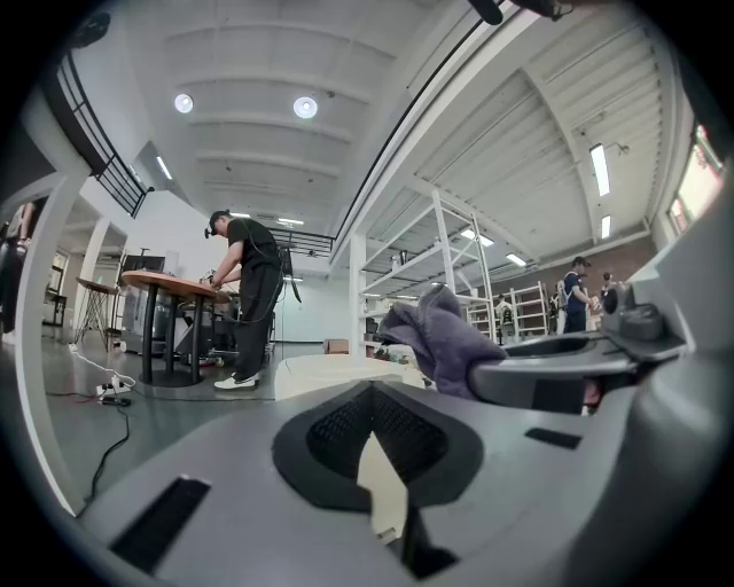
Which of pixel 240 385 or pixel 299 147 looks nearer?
pixel 240 385

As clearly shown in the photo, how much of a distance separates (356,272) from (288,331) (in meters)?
3.773

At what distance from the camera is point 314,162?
4701mm

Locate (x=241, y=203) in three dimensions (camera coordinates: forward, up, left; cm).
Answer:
(581.9, 385.8, 533.8)

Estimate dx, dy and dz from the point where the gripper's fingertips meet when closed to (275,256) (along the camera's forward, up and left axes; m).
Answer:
(1.209, 0.376, 0.776)

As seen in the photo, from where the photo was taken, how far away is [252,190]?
534.7 cm

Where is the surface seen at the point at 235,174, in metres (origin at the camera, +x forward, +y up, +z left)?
(4.461, 4.238, 4.666)

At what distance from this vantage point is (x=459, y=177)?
211.4cm

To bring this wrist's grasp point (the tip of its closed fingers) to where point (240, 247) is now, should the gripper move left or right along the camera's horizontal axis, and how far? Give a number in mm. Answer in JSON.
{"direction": "left", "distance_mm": 991}

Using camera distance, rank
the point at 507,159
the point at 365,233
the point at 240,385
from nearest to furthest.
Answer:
the point at 240,385
the point at 507,159
the point at 365,233

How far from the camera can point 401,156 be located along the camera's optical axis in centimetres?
173.5

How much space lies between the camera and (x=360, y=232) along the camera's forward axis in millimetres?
3239

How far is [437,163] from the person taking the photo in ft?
6.308

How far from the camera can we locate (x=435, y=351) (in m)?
0.123

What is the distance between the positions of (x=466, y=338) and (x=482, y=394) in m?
0.041

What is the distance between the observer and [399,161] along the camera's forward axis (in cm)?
177.8

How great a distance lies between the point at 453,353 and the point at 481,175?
10.169 feet

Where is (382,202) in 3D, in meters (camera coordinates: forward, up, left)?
(2.454, 1.419, -0.215)

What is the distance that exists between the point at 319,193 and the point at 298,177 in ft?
3.325

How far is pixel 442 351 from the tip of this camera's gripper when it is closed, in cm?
4.9

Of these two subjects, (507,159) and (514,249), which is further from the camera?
(514,249)

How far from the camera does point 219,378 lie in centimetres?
116.2

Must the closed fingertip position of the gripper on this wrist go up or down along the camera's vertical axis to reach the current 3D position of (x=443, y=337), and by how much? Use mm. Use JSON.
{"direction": "up", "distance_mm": 22}

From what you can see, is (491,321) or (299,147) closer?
(491,321)

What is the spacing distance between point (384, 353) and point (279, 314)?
422.6cm

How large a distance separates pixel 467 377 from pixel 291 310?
20.118ft

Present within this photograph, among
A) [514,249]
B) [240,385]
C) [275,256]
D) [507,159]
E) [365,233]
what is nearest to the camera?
[240,385]
